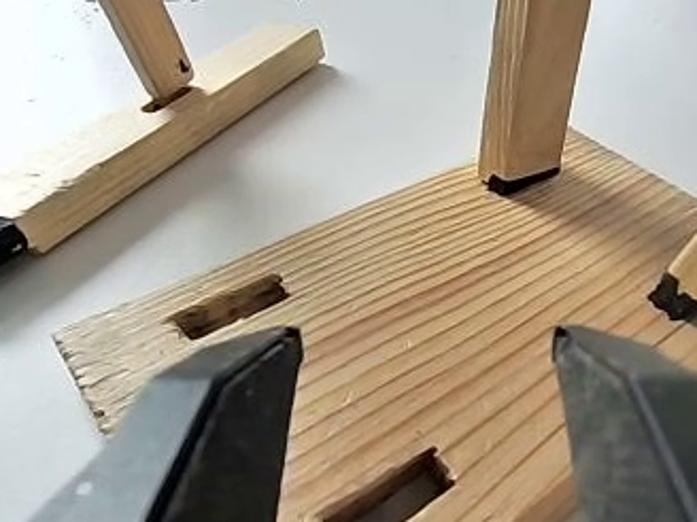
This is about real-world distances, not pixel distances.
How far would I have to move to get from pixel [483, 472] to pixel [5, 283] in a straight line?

About 7.8 inches.

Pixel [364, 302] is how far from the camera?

About 8.5 inches.

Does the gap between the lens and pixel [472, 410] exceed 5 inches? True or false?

True.

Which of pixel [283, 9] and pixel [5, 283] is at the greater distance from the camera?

Pixel [283, 9].

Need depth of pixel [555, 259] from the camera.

About 9.0 inches.

